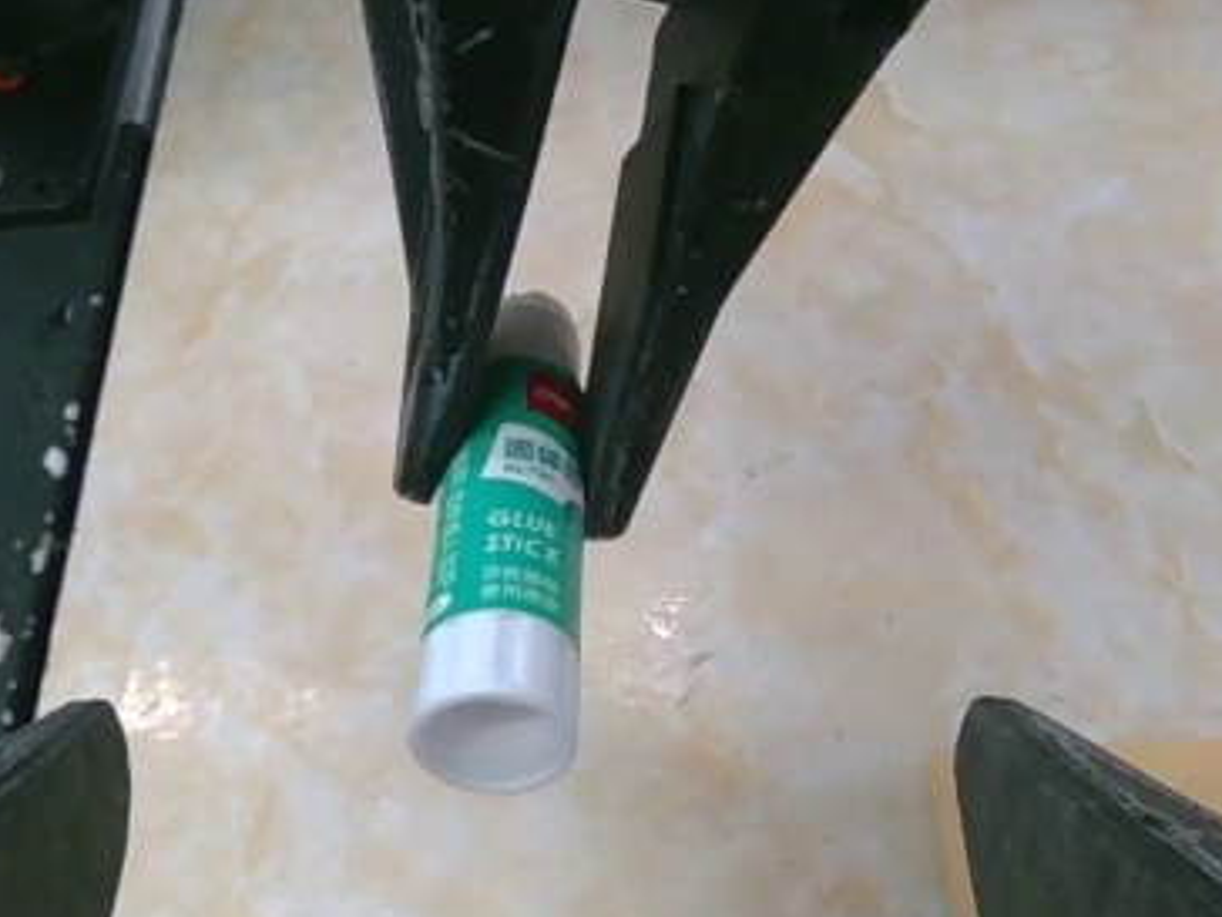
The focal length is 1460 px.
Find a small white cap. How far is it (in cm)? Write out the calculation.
Location: (495, 703)
Opposite edges: (493, 613), (493, 791)
Size in pixels = 791 - 613 = 178 px
True size ≈ 2.1 cm
Distance from the camera = focal length × true size / size in pixels = 1460 × 2.1 / 178 = 17.2 cm
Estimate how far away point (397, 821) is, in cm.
35.9
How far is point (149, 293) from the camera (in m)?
0.46
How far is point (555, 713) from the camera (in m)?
0.16
